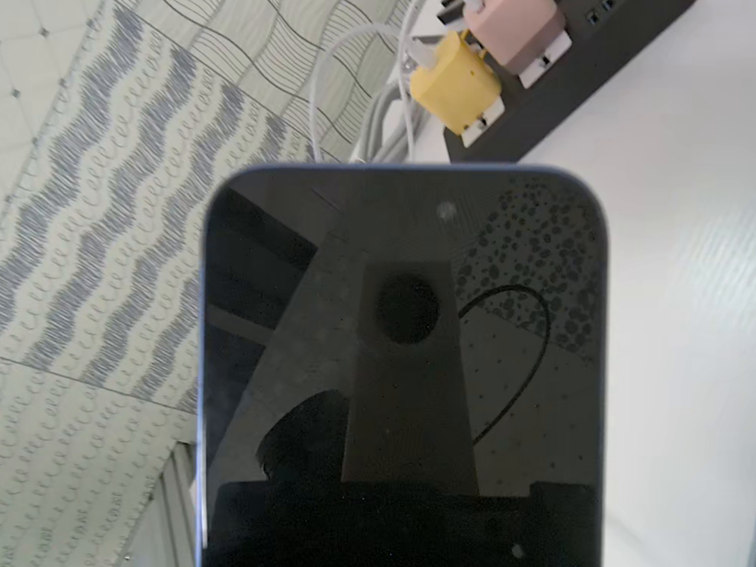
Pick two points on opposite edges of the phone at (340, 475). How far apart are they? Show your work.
Physical size ≈ 7.0 cm
Edge pixels: (200, 473), (600, 479)
Size in the image = √((600 − 200)² + (479 − 473)²) = 400 px
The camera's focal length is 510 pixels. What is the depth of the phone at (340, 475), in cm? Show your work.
Depth = focal length × physical size ÷ size in the image = 510 × 7.0 ÷ 400 = 8.9 cm
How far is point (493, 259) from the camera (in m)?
0.090
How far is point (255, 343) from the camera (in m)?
0.090
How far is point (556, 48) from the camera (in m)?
0.306
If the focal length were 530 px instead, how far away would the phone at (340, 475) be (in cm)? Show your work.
Depth = focal length × physical size ÷ size in the image = 530 × 7.0 ÷ 400 = 9.3 cm
